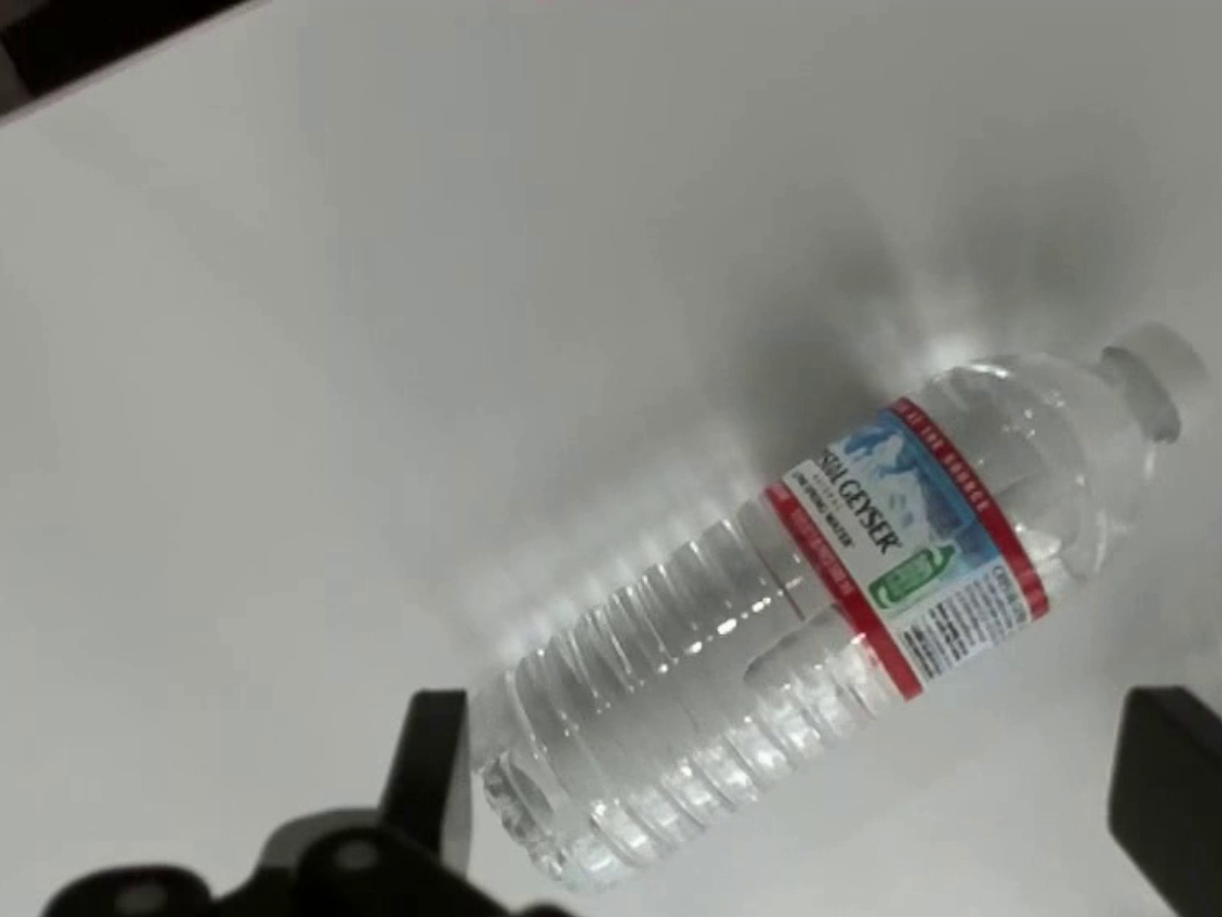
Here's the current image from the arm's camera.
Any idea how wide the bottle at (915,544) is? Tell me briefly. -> 0.061 m wide.
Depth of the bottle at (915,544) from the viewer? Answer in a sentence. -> I'd say 0.275 m.
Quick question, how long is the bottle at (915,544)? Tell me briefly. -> 0.207 m, roughly.
